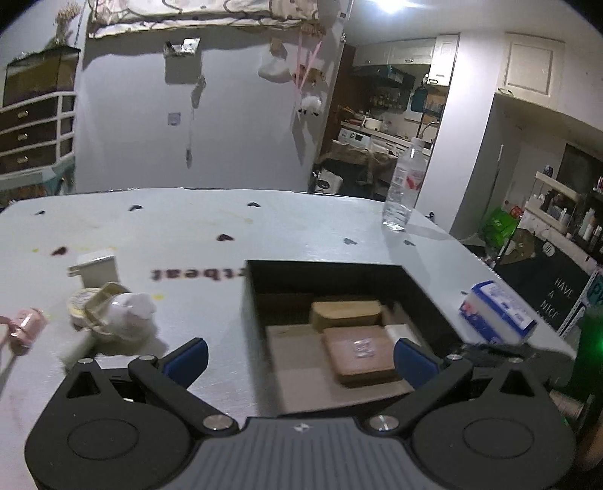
From the viewpoint of this photo, the spot at pixel [350, 159] is 1.21 m away.
Of the spot at pixel [375, 37] and the spot at pixel [386, 223], the camera is closer to the spot at pixel [386, 223].
Of the spot at pixel [411, 132] and the spot at pixel [176, 340], the lower depth value goes to the spot at pixel [176, 340].
Weighing the spot at pixel [439, 175] against the spot at pixel [537, 299] for camera distance, the nearer is the spot at pixel [537, 299].
